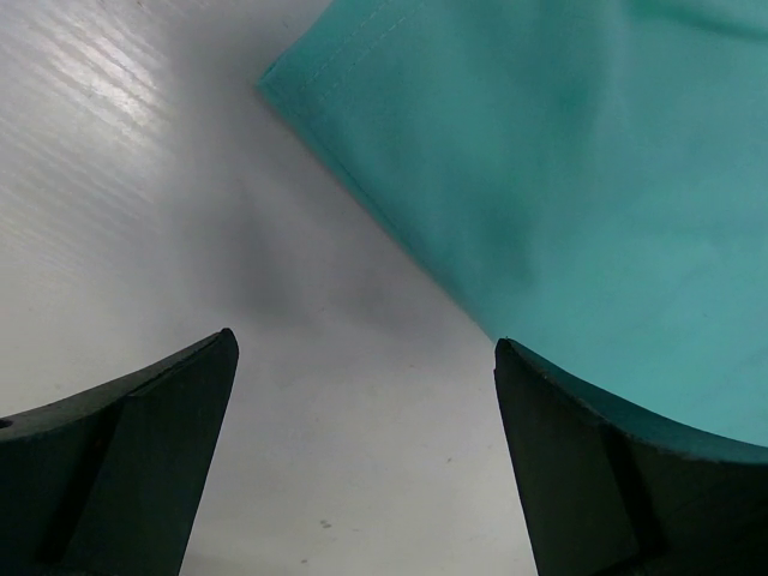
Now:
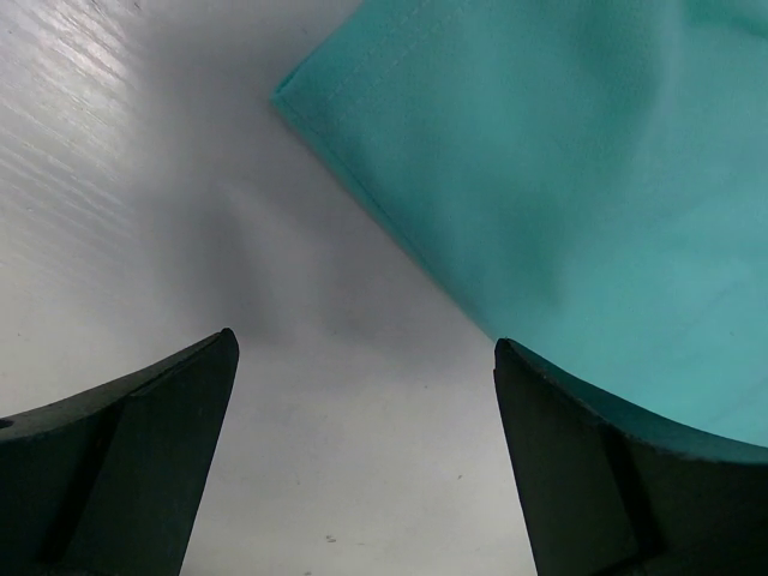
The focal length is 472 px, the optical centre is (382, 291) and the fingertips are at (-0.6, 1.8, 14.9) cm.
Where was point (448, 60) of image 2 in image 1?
[414, 51]
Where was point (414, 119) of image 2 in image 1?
[387, 105]
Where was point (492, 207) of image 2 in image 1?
[466, 193]
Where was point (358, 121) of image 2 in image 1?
[336, 105]
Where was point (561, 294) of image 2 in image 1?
[535, 280]
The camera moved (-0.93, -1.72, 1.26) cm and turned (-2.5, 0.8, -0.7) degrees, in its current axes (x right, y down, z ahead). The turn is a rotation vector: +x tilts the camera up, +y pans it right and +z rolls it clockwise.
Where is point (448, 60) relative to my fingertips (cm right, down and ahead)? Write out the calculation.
Match in image 1: (414, 51)
Lens distortion: small
Corrected for the turn = (414, 51) rotated by (2.5, -0.8, 0.7) degrees = (411, 25)
Disparity in x = 411 − 448 = -37 px
Pixels from centre = 411 − 382 = 29 px
Depth = (focal length × move right − pixels from centre × move ahead) / disparity = (472 × (-0.93) − 29 × 1.26) / (-37) = (-438.96 − 36.54) / (-37) = -475.5 / (-37) = 12.9 cm
Right of the camera = (x − centre x) × depth / focal length = (448 − 382) × 12.9 / 472 = 1.8 cm
Down from the camera = (y − centre y) × depth / focal length = (60 − 291) × 12.9 / 472 = -6.3 cm
Offset = (right, down, depth) − fingertips = (1.8, -6.3, 12.9) − (-0.6, 1.8, 14.9) = (2.4, -8.1, -2.0) cm
Between the fingers? no
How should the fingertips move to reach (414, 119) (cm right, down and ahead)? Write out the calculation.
Match in image 1: (387, 105)
Lens distortion: small
Corrected for the turn = (387, 105) rotated by (2.5, -0.8, 0.7) degrees = (383, 81)
Disparity in y = 81 − 119 = -38 px
Pixels from centre = 81 − 291 = -210 px
Depth = (focal length × move down − pixels from centre × move ahead) / disparity = (472 × (-1.72) − (-210) × 1.26) / (-38) = (-811.84 − (-264.6)) / (-38) = -547.24 / (-38) = 14.4 cm
Right of the camera = (x − centre x) × depth / focal length = (414 − 382) × 14.4 / 472 = 1.0 cm
Down from the camera = (y − centre y) × depth / focal length = (119 − 291) × 14.4 / 472 = -5.2 cm
Offset = (right, down, depth) − fingertips = (1.0, -5.2, 14.4) − (-0.6, 1.8, 14.9) = (1.6, -7.0, -0.5) cm
Between the fingers? no
